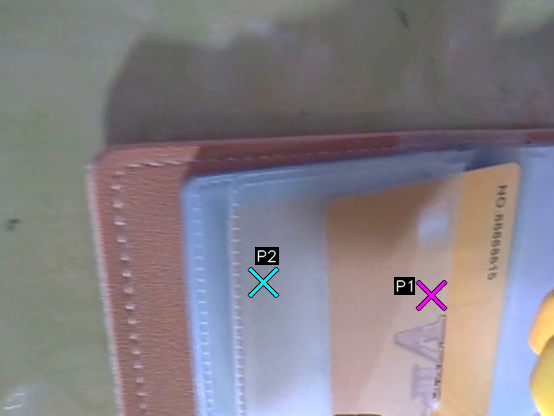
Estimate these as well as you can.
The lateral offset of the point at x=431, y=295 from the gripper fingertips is 1.9 centimetres to the right.
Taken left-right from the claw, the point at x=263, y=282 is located 1.8 centimetres to the left.
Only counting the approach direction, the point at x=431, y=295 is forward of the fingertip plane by 3.4 centimetres.
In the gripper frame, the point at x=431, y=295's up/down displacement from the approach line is 0.4 centimetres up.
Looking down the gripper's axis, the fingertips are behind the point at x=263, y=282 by 1.2 centimetres.
